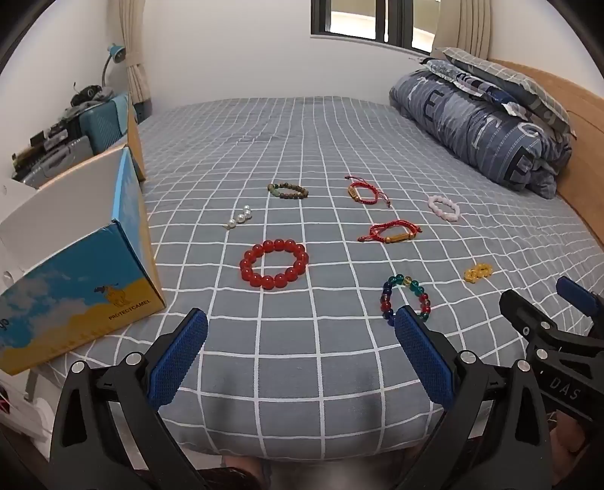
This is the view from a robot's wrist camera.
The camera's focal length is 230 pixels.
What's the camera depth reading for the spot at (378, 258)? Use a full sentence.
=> The camera sees the spot at (378, 258) at a depth of 26.5 centimeters.
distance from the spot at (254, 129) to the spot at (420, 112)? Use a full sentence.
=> From the spot at (254, 129) to the spot at (420, 112) it is 72.3 centimeters.
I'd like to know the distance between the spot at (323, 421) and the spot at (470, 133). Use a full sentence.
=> The distance separating the spot at (323, 421) and the spot at (470, 133) is roughly 85.8 centimeters.
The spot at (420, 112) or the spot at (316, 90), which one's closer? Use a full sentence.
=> Between the spot at (316, 90) and the spot at (420, 112), the one that comes first in depth is the spot at (420, 112).
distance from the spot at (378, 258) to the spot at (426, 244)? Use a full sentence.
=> Between the spot at (378, 258) and the spot at (426, 244), the distance is 8.5 centimeters.
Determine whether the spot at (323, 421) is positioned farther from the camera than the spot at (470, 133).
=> No.
